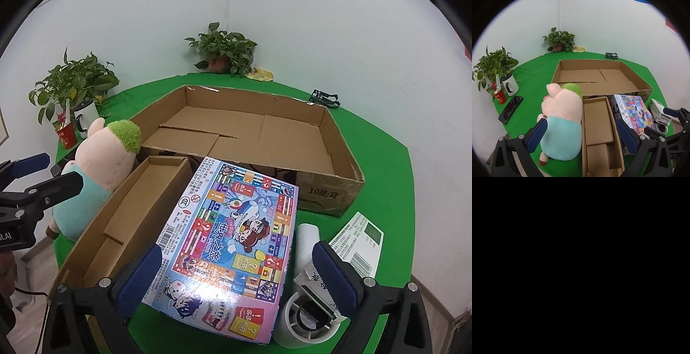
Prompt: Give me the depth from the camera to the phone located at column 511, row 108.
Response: About 257 mm

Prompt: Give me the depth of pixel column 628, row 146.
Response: About 65 mm

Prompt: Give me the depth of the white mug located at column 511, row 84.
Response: About 316 mm

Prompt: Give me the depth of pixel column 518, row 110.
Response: About 267 mm

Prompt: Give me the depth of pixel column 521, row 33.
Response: About 614 mm

